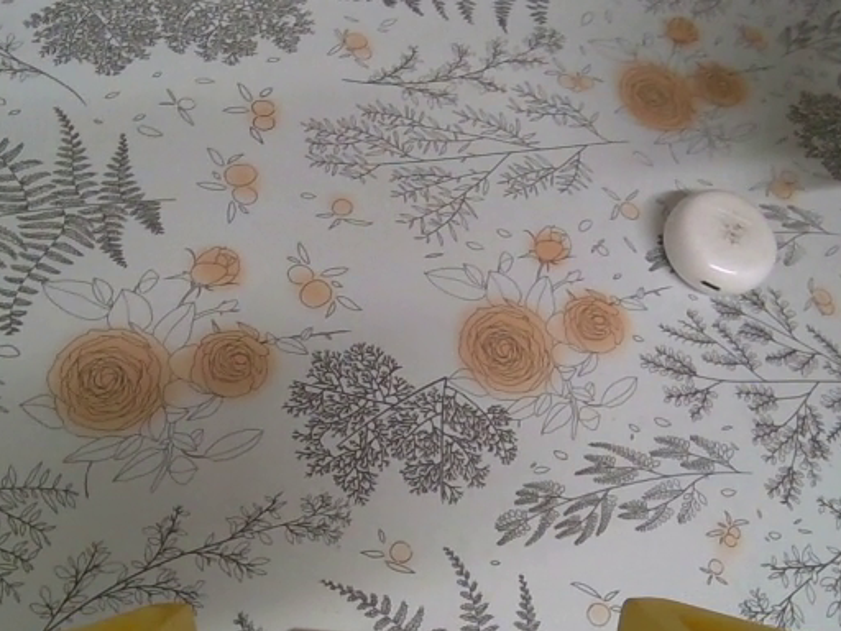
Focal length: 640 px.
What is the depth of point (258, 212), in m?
0.26
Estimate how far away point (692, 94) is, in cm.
32.9
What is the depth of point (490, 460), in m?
0.24
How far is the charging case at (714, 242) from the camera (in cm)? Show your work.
True span ~ 4.8 cm
Endpoints: (662, 242), (776, 242)
Span in the image = 776 - 662 = 114 px
Distance from the camera = focal length * true span / span in the image = 640 * 4.8 / 114 = 26.9 cm
